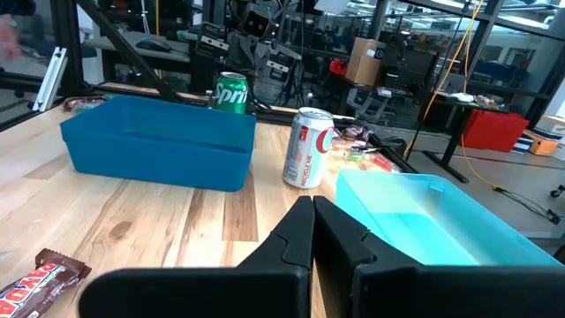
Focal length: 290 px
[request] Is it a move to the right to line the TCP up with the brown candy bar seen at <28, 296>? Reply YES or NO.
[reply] NO.
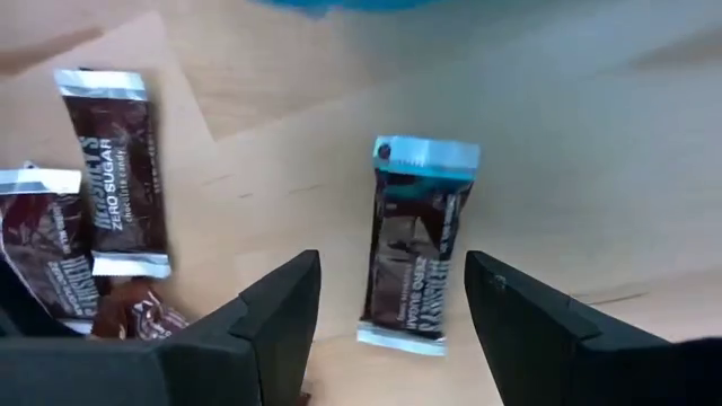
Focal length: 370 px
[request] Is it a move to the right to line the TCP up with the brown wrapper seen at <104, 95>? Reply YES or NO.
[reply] NO.
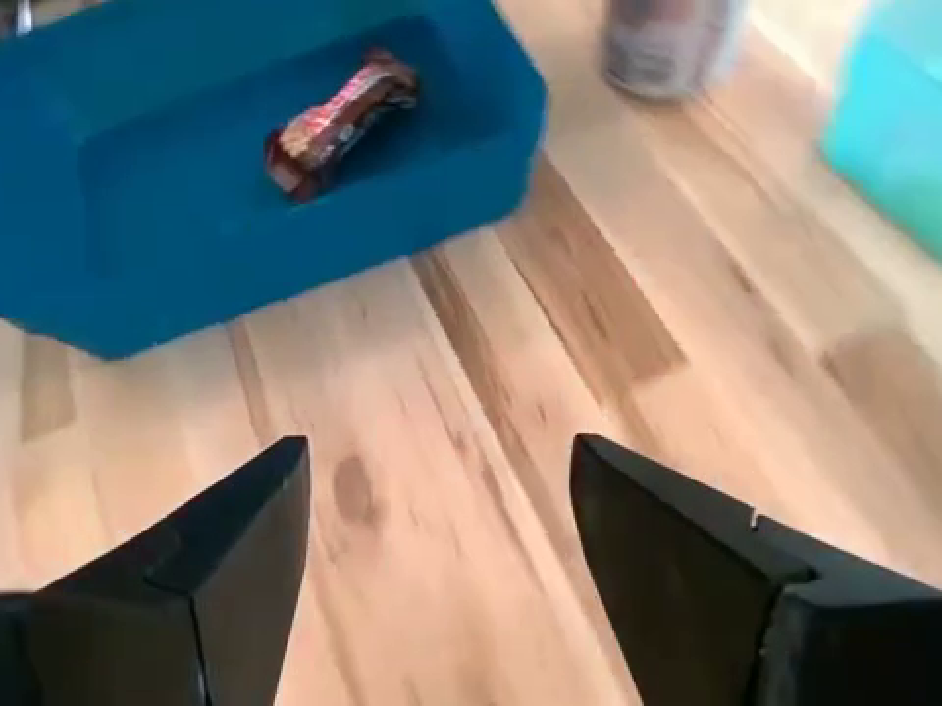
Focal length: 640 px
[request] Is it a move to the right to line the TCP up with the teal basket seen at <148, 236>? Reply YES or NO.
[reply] NO.
